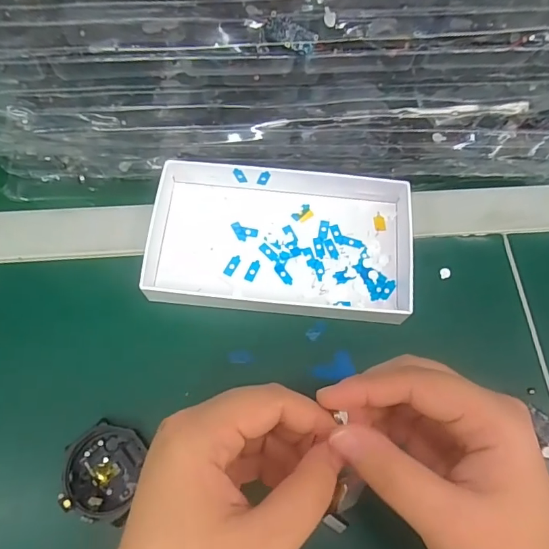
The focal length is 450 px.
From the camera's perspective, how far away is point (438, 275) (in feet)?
1.075

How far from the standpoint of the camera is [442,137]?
32.2 centimetres

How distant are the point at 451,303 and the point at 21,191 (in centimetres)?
33.6

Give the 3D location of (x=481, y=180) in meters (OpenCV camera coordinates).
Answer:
(0.168, -0.077, 0.370)

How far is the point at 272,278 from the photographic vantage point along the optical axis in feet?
1.045

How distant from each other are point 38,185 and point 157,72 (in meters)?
0.145

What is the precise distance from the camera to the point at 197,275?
1.038ft

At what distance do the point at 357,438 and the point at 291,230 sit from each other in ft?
0.594

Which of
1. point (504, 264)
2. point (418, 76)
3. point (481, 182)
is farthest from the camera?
point (481, 182)

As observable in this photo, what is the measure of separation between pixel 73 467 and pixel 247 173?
21.9cm

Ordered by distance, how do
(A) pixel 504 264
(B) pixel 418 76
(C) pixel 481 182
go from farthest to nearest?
(C) pixel 481 182 > (A) pixel 504 264 > (B) pixel 418 76

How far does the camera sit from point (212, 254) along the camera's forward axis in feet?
1.064

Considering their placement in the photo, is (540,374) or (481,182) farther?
(481,182)

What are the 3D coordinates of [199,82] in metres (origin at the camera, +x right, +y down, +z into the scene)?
(-0.047, -0.121, 0.285)

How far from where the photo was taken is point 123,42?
25.7cm

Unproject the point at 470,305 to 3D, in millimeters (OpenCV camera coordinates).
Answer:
(137, 22, 318)

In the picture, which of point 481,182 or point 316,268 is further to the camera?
point 481,182

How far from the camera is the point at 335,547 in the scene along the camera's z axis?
31.3 centimetres

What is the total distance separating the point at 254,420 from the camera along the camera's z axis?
183 millimetres

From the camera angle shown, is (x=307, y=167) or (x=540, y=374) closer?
(x=540, y=374)

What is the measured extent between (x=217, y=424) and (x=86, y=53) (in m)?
0.220

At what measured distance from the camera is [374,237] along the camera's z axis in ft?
1.085

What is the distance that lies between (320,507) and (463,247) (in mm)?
226
